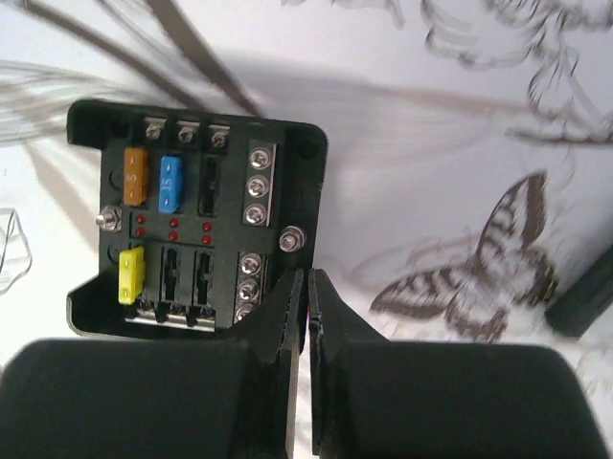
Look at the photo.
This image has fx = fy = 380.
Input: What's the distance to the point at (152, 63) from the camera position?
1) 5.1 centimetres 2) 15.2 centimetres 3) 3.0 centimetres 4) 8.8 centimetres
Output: 2
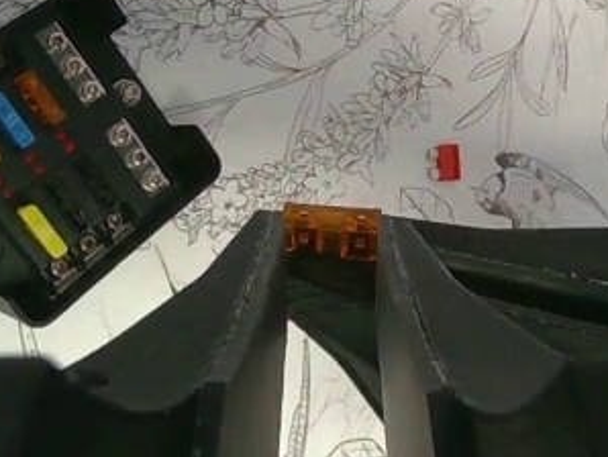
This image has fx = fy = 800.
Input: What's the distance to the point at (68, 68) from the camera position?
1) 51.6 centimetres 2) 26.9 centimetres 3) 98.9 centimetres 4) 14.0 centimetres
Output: 2
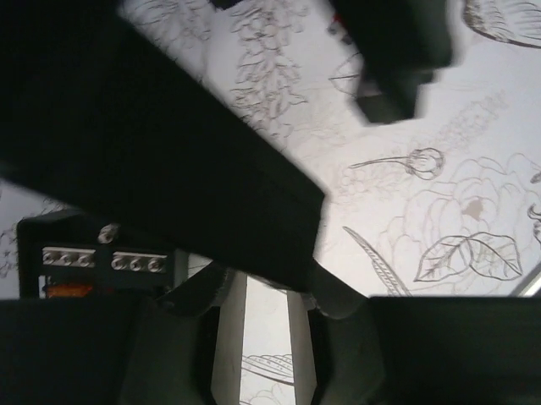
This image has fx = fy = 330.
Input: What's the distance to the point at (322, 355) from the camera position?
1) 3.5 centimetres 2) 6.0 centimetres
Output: 2
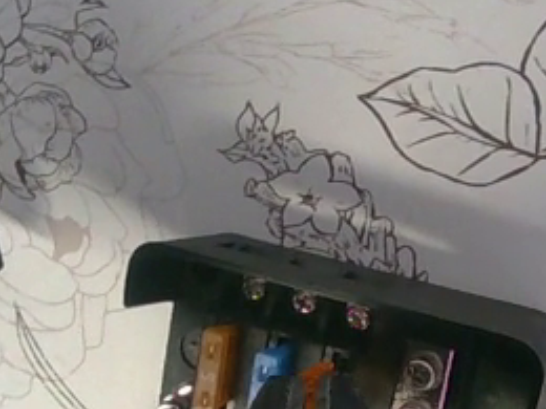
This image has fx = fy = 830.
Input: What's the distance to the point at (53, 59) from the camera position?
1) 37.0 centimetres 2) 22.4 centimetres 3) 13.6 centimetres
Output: 2
